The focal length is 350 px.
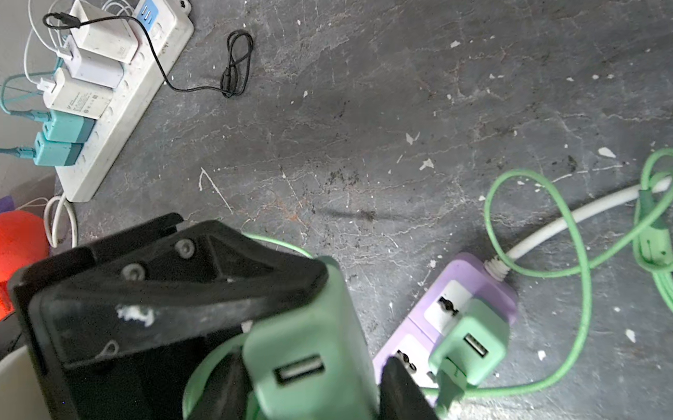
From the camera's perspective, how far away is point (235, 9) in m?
0.365

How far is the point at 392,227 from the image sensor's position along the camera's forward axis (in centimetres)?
29.6

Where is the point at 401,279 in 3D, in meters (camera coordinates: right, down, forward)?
(0.051, 0.051, 0.295)

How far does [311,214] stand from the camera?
0.330 meters

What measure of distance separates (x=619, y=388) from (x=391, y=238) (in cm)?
16.2

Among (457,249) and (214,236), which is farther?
(457,249)

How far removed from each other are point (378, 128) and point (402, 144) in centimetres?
2.5

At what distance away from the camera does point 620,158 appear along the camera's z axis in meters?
0.228

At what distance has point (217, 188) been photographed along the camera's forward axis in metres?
0.384

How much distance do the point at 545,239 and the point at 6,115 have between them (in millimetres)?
775

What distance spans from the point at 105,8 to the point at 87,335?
1.785 feet

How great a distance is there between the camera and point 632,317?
232 mm

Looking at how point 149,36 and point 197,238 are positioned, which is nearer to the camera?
point 197,238

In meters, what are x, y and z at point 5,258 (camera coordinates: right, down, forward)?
(-0.491, 0.065, 0.499)

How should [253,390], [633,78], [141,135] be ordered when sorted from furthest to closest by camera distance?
[141,135]
[633,78]
[253,390]

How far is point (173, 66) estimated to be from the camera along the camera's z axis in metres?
0.415

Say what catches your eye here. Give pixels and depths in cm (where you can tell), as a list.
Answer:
- green adapter (471, 348): 20.1 cm
- green plug (306, 372): 8.8 cm
- purple power strip (474, 270): 24.1 cm
- thin black cable (236, 67)

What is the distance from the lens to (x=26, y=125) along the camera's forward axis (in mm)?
571
